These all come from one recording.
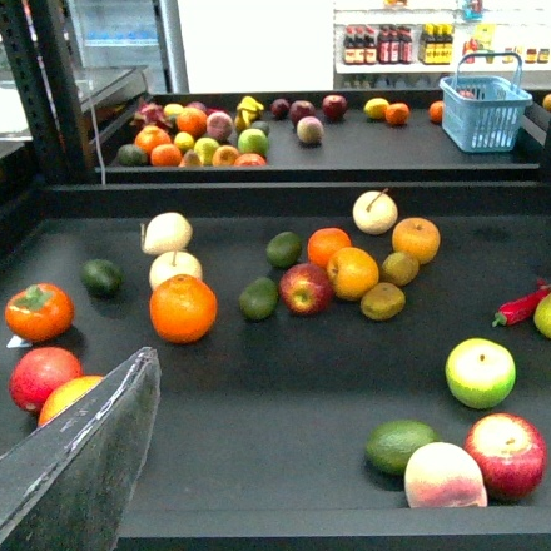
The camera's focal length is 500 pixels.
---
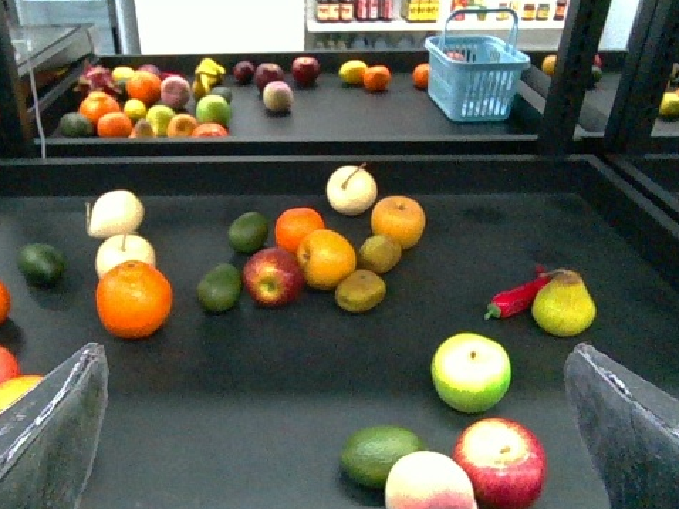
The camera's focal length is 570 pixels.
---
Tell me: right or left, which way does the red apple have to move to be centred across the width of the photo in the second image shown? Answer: Left.
